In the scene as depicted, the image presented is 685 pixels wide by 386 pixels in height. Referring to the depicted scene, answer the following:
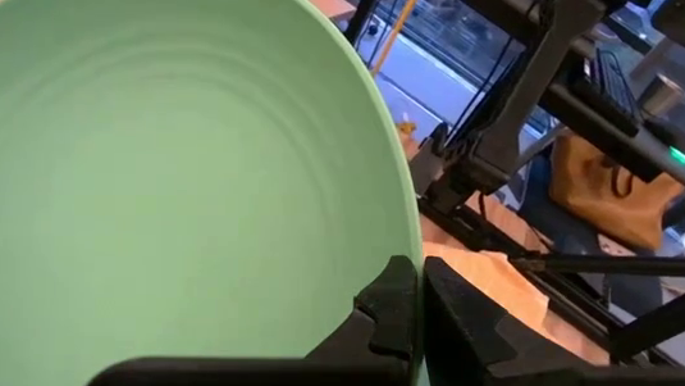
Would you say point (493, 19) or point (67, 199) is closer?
point (67, 199)

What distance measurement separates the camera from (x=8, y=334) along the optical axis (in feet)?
0.602

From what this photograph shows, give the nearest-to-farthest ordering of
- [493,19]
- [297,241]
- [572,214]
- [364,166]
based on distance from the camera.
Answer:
[364,166] → [297,241] → [493,19] → [572,214]

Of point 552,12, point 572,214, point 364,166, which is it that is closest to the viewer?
point 364,166

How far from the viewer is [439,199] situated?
0.678 meters

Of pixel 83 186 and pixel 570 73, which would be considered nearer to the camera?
pixel 83 186

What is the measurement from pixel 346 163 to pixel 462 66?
3.044 m

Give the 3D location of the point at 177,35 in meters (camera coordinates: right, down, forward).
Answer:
(-0.073, -0.070, 0.190)

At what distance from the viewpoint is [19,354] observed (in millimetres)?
182

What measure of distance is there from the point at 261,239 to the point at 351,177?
5.4 centimetres

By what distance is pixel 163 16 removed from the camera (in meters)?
0.188

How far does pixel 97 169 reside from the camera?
20.3cm

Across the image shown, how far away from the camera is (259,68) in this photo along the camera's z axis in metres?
0.179

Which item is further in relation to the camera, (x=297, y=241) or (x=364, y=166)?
(x=297, y=241)

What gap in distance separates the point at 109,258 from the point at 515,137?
21.48 inches

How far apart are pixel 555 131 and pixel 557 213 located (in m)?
0.343

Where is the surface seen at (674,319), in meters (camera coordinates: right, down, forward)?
(0.484, 0.185, 0.568)

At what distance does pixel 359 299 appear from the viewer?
0.079 metres

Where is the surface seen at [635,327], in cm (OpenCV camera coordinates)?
(45.9, 21.0, 61.3)

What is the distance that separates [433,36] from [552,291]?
8.638 ft

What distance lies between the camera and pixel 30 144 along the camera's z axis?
19.7cm

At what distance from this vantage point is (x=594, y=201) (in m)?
1.282

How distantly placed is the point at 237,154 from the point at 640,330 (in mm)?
698
